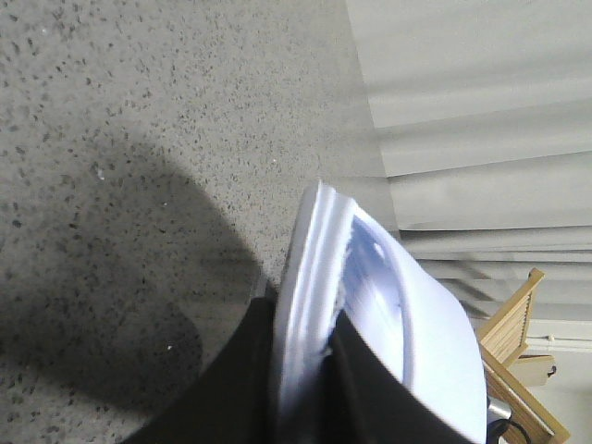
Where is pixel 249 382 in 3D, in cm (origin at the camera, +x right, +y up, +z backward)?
(-0.8, -3.0, -7.6)

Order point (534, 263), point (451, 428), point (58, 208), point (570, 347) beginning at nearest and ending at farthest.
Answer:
point (451, 428), point (58, 208), point (534, 263), point (570, 347)

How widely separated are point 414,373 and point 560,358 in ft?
5.04

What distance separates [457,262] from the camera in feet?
3.51

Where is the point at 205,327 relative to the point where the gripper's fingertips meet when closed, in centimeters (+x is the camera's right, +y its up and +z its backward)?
(-4.6, -3.0, -11.5)

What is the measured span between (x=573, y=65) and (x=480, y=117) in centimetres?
14.7

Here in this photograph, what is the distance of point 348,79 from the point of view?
552 mm

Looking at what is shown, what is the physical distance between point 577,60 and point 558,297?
71.1 cm

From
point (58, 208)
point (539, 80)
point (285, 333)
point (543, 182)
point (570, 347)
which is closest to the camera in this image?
point (285, 333)

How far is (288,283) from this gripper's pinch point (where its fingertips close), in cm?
2.6

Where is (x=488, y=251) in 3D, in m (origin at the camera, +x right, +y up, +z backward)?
(0.421, -0.104, -1.005)

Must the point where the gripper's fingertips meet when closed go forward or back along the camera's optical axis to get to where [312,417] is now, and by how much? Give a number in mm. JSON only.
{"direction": "back", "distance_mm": 31}

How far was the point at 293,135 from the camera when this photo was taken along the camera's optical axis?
0.36 metres

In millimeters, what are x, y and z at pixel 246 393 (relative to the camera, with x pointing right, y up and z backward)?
(-8, -30, -73)

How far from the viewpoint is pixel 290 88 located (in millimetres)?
361

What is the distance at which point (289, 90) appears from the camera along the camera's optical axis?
1.177 ft

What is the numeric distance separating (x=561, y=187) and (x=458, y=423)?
2.532 feet

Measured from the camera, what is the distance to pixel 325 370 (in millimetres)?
91

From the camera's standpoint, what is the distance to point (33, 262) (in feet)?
0.46

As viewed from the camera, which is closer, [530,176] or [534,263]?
[530,176]

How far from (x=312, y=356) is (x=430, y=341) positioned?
0.198 ft

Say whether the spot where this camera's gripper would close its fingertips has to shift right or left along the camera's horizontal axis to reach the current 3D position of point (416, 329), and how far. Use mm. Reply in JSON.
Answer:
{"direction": "right", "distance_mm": 35}

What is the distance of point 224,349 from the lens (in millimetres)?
87

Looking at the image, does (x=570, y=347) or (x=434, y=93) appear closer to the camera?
(x=434, y=93)

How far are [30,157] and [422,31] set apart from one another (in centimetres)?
57.7

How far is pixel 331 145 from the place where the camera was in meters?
0.47
